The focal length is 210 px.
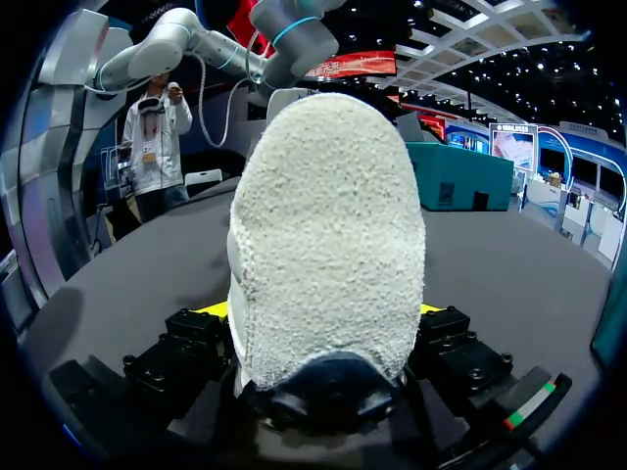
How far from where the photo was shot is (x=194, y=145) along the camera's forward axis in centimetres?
228.8

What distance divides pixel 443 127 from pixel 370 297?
7528mm

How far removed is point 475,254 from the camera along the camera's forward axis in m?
0.22

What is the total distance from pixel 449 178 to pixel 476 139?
7.57m

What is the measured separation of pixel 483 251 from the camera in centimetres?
22.0

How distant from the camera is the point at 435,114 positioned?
17.347 feet

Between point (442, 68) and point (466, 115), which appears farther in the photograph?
point (466, 115)

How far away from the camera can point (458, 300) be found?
0.14m

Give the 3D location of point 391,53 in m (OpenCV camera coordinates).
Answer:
(2.100, -4.923, 4.148)

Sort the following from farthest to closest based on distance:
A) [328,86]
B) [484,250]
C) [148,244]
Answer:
[328,86], [148,244], [484,250]

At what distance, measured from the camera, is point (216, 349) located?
66 millimetres

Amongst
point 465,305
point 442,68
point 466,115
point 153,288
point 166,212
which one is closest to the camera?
point 465,305

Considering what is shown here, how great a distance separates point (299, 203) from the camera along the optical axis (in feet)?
0.18

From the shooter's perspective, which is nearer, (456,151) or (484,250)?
(484,250)

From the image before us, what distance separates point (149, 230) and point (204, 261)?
0.699 ft

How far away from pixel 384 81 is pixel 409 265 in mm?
7075

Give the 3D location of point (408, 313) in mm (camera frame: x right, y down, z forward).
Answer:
(28, 28, 57)

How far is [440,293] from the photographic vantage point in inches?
6.22

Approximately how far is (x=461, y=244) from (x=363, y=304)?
0.885 feet

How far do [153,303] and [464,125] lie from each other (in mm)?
8000

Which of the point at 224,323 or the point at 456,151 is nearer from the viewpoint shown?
the point at 224,323

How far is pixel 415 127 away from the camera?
28.66 inches

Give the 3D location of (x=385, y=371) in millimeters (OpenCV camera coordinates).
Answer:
(22, 48, 53)
